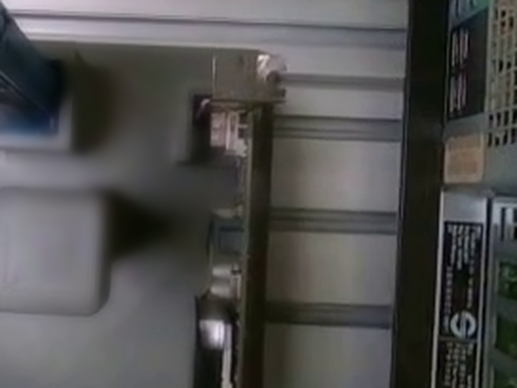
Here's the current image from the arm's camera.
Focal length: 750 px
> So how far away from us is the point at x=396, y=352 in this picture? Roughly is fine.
31 cm
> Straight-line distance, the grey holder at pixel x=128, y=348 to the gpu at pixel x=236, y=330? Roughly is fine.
8 cm
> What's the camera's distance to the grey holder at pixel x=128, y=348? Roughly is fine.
31 cm
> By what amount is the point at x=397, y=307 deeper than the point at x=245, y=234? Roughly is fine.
7 cm
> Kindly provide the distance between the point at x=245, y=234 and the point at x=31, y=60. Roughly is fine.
9 cm
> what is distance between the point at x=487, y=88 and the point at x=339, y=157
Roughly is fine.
7 cm
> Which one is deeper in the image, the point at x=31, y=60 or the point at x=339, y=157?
the point at x=339, y=157
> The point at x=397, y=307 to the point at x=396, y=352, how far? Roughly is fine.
2 cm
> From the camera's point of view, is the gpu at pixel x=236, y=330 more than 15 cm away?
yes
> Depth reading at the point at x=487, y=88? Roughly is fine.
27 cm
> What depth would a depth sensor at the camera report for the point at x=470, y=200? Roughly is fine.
31 cm
